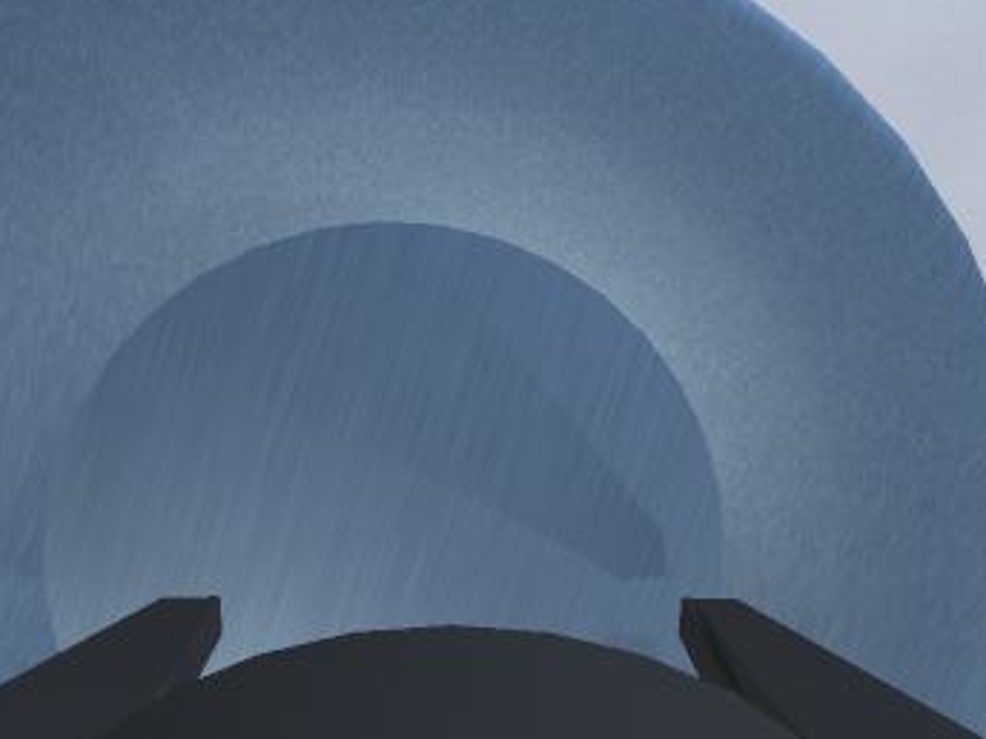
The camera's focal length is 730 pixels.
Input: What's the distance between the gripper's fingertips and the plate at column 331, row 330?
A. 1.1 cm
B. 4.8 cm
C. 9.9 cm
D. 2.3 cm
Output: B
